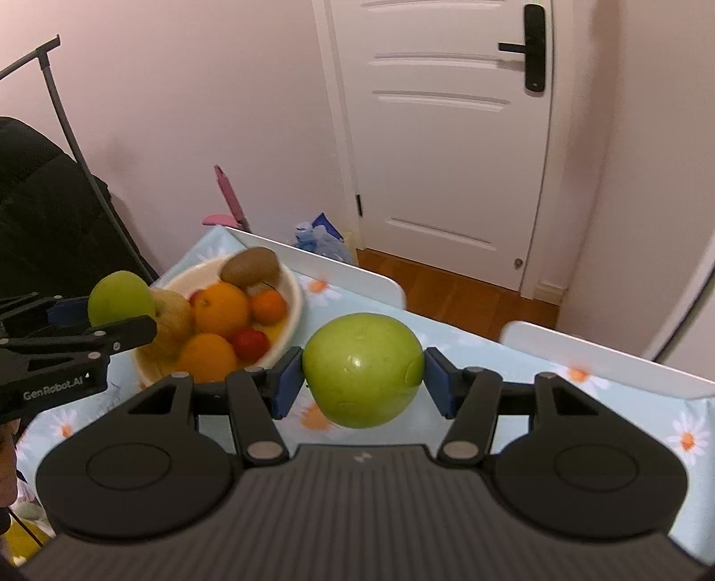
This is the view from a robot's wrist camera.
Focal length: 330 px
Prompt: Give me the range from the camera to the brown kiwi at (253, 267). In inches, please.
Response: 12.8 in.

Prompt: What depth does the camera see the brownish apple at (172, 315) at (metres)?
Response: 0.288 m.

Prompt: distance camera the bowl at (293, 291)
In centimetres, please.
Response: 32.8 cm.

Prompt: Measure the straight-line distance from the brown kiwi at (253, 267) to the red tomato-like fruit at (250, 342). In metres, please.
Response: 0.078 m.

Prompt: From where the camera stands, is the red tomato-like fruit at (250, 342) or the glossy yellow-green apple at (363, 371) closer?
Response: The glossy yellow-green apple.

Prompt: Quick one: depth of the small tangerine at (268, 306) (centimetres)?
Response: 32.3 cm.

